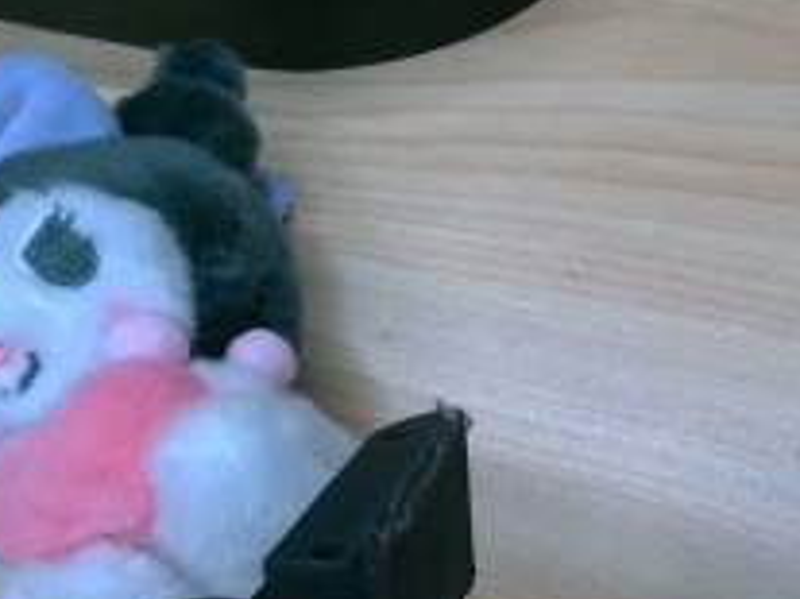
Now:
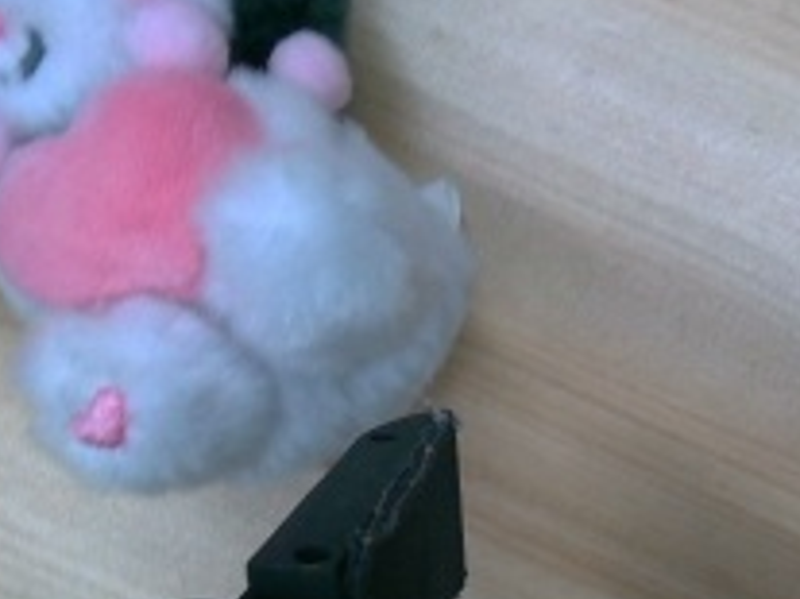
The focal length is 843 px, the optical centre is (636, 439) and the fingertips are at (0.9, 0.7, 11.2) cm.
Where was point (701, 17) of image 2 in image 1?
[603, 286]
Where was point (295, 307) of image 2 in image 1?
[227, 521]
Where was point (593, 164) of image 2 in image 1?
[524, 412]
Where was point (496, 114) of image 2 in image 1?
[436, 386]
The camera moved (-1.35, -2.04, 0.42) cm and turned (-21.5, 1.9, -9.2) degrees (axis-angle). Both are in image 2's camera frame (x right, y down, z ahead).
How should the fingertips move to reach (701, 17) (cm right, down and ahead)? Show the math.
Same point in image 1: (603, 286)
Lens distortion: small
Corrected for the turn = (603, 286) rotated by (21.5, -1.9, 9.2) degrees = (625, -89)
Shift in y = -89 - 17 = -106 px
Pixels from centre = -89 - 439 = -528 px
Depth = (focal length × move down - pixels from centre × move ahead) / shift = (843 × (-2.04) - (-528) × 0.42) / (-106) = (-1719.72 - (-221.76)) / (-106) = -1497.96 / (-106) = 14.1 cm
Right of the camera = (x - centre x) × depth / focal length = (701 - 636) × 14.1 / 843 = 1.1 cm
Down from the camera = (y - centre y) × depth / focal length = (17 - 439) × 14.1 / 843 = -7.1 cm
Offset = (right, down, depth) - fingertips = (1.1, -7.1, 14.1) - (0.9, 0.7, 11.2) = (0.2, -7.8, 2.9) cm
Would the fingertips close on that exact spot? no
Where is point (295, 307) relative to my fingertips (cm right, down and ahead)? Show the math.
Same point in image 1: (227, 521)
Lens distortion: small
Corrected for the turn = (227, 521) rotated by (21.5, -1.9, 9.2) degrees = (188, 123)
Shift in y = 123 - 307 = -184 px
Pixels from centre = 123 - 439 = -316 px
Depth = (focal length × move down - pixels from centre × move ahead) / shift = (843 × (-2.04) - (-316) × 0.42) / (-184) = (-1719.72 - (-132.72)) / (-184) = -1587 / (-184) = 8.6 cm
Right of the camera = (x - centre x) × depth / focal length = (295 - 636) × 8.6 / 843 = -3.5 cm
Down from the camera = (y - centre y) × depth / focal length = (307 - 439) × 8.6 / 843 = -1.3 cm
Offset = (right, down, depth) - fingertips = (-3.5, -1.3, 8.6) - (0.9, 0.7, 11.2) = (-4.4, -2.0, -2.6) cm
Would the fingertips close on that exact spot? no
